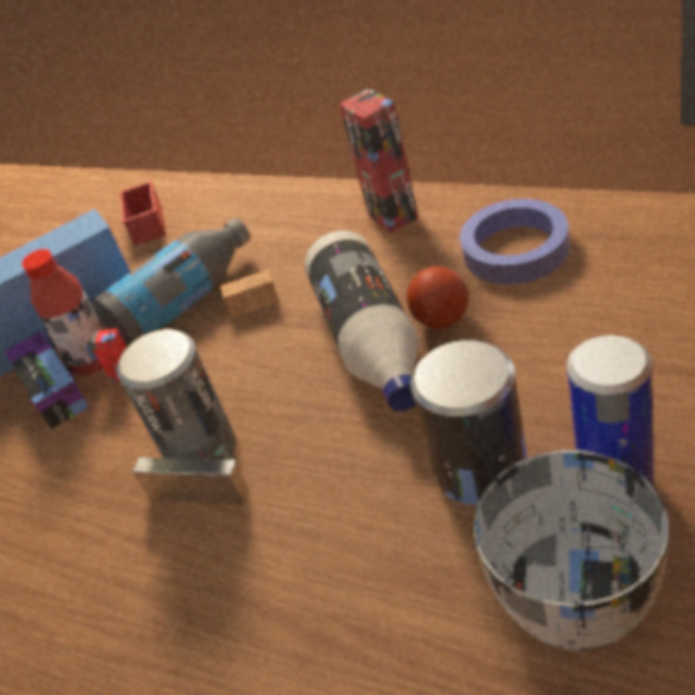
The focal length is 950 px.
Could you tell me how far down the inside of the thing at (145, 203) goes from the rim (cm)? 3.4
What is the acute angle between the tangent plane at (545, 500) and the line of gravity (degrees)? 11
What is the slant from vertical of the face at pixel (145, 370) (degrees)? 90
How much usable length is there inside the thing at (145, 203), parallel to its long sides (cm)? 6.5
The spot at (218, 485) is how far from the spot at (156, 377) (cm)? 10.6
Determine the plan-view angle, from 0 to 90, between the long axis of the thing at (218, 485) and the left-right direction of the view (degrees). 12
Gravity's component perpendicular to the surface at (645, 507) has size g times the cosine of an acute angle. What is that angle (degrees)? 86
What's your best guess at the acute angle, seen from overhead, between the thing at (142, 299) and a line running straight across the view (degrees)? 45
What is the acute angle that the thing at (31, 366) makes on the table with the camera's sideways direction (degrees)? 56
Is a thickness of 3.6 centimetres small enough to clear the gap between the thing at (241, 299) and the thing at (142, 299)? no
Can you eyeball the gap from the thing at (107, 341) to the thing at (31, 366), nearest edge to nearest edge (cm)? 3.1
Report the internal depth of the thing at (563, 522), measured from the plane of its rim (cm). 7.4
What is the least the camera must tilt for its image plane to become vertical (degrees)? 42
